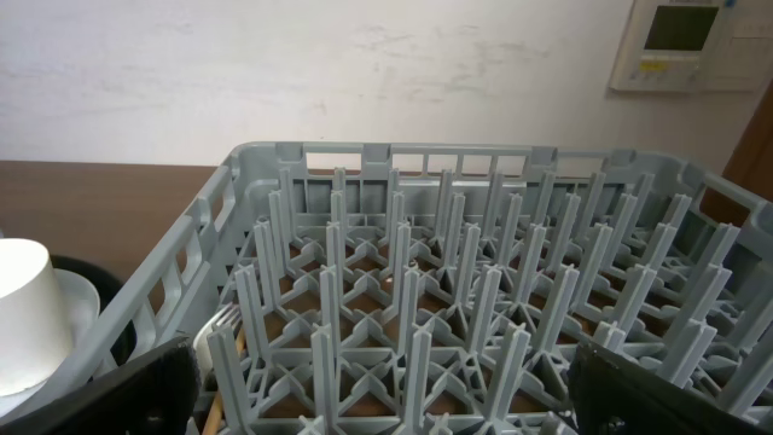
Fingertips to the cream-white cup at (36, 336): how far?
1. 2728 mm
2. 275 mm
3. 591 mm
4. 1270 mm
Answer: 2
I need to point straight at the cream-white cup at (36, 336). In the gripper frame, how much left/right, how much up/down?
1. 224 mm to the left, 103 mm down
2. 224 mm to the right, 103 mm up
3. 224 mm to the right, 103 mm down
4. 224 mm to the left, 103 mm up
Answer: 1
